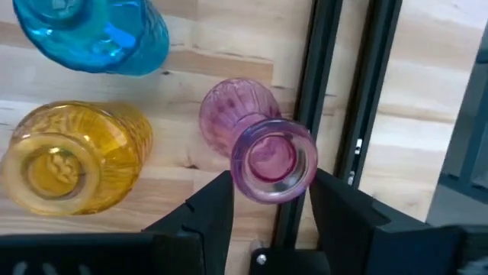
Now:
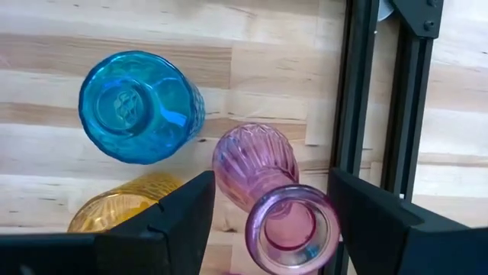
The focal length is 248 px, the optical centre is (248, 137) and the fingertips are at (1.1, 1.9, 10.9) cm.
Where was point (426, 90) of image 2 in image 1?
[393, 38]
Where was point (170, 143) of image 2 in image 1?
[114, 53]
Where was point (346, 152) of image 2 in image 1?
[309, 98]
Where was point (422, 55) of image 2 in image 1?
[393, 1]
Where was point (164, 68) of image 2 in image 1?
out of view
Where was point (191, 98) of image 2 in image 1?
[143, 9]
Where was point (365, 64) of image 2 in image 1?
[335, 9]
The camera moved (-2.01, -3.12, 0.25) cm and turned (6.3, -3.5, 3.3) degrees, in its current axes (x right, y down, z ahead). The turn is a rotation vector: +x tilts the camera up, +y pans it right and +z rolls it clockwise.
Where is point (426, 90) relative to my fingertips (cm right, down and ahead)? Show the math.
Match in image 1: (393, 38)
Lens distortion: small
Corrected for the turn = (393, 38) rotated by (-6.3, 3.5, -3.3) degrees = (403, 57)
Disparity in y = 57 - 90 = -33 px
Pixels from centre = 57 - 137 = -80 px
Depth = (focal length · move down - pixels from centre · move ahead) / disparity = (248 · (-3.12) - (-80) · 0.25) / (-33) = (-773.76 - (-20)) / (-33) = -753.76 / (-33) = 22.8 cm
Right of the camera ≈ 16.5 cm
Down from the camera ≈ -4.4 cm
Offset = (right, down, depth) - fingertips = (16.5, -4.4, 22.8) - (1.1, 1.9, 10.9) = (15.4, -6.3, 11.9) cm
Between the fingers? no
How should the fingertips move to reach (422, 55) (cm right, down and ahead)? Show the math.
Match in image 1: (393, 1)
Lens distortion: small
Corrected for the turn = (393, 1) rotated by (-6.3, 3.5, -3.3) degrees = (398, 22)
Disparity in y = 22 - 55 = -33 px
Pixels from centre = 22 - 137 = -115 px
Depth = (focal length · move down - pixels from centre · move ahead) / disparity = (248 · (-3.12) - (-115) · 0.25) / (-33) = (-773.76 - (-28.75)) / (-33) = -745.01 / (-33) = 22.6 cm
Right of the camera ≈ 16.0 cm
Down from the camera ≈ -7.6 cm
Offset = (right, down, depth) - fingertips = (16.0, -7.6, 22.6) - (1.1, 1.9, 10.9) = (14.9, -9.5, 11.7) cm
Between the fingers? no
